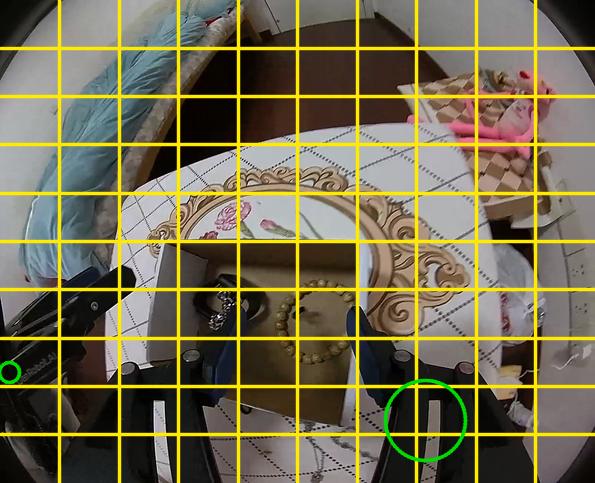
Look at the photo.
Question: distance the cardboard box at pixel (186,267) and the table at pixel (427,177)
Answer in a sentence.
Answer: Measured in 3D, the distance from the cardboard box at pixel (186,267) to the table at pixel (427,177) is 0.272 m.

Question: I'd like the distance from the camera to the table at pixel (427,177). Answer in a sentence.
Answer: The table at pixel (427,177) lies at roughly 0.207 m from the camera.

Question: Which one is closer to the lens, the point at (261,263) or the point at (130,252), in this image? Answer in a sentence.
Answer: Looking at the point at (261,263) and the point at (130,252), what sits nearer the lens is the point at (261,263).

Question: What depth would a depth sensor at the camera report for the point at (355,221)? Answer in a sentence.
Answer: Along the camera's viewing axis, the point at (355,221) is 0.219 m out.

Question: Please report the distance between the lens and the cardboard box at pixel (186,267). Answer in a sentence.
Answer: The depth of the cardboard box at pixel (186,267) is 0.219 m.

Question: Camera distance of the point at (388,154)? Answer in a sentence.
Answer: The camera sees the point at (388,154) at a depth of 0.228 m.

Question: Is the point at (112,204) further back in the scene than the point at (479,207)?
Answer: Yes.

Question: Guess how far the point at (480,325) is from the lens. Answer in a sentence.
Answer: The point at (480,325) has a depth from the camera of 0.153 m.

